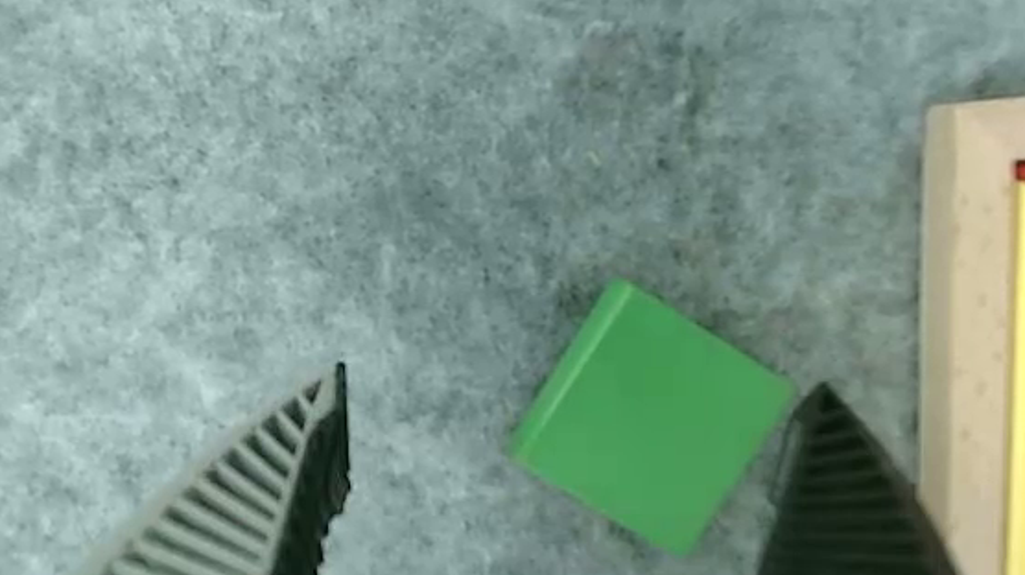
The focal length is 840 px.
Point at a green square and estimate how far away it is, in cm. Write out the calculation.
Position in the image: (651, 419)
Edges: (559, 363), (742, 477)
Size in pixels = sqrt((742 - 559)**2 + (477 - 363)**2) = 216 px
Real size ~ 3.4 cm
Depth = focal length * real size / size in pixels = 840 * 3.4 / 216 = 13.2 cm
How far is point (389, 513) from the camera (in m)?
0.140
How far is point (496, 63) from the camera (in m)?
0.129
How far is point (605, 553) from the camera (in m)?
0.142
